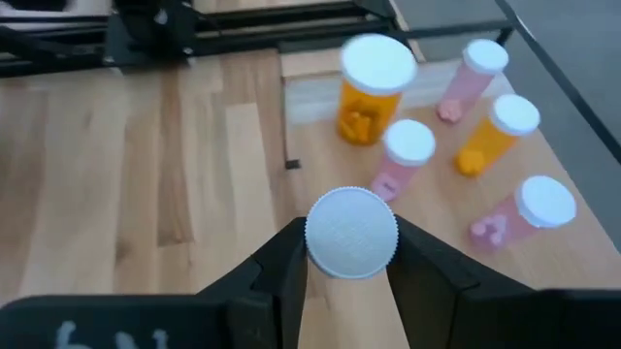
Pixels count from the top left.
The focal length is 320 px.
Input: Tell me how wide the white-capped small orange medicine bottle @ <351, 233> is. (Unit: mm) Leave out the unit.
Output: 26
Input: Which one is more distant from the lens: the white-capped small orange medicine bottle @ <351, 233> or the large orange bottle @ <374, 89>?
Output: large orange bottle
